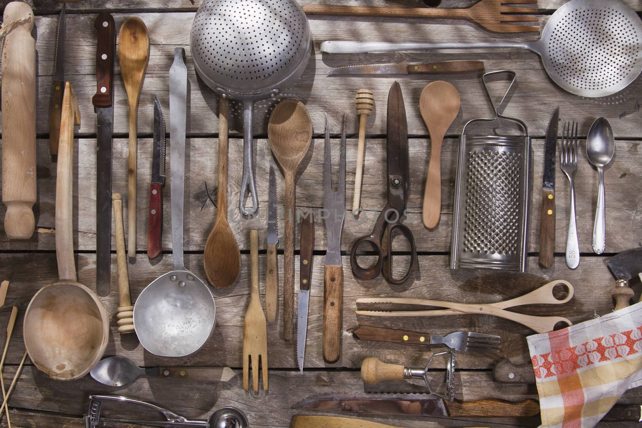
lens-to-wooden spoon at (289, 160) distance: 850 mm
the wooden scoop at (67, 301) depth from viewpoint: 848 mm
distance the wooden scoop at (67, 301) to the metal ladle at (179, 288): 147 mm
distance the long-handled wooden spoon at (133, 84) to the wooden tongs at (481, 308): 541 mm
